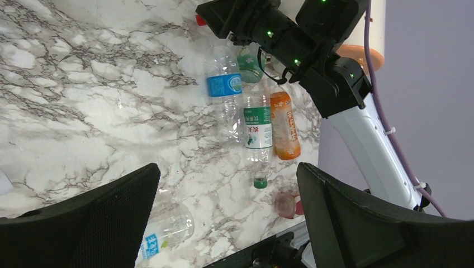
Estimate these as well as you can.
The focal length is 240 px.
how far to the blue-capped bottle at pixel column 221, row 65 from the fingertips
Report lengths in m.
About 0.394 meters.

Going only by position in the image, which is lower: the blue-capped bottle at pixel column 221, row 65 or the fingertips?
The fingertips.

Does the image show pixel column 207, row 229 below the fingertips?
Yes.

